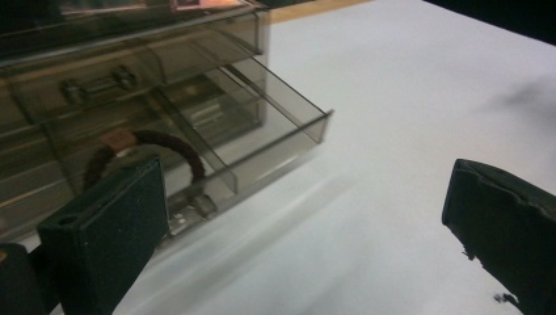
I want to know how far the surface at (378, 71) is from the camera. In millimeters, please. about 357 mm
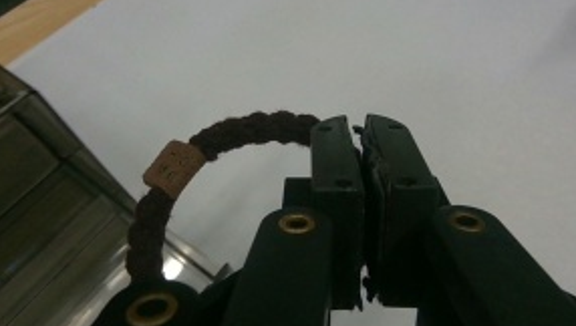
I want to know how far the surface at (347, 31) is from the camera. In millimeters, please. about 288 mm
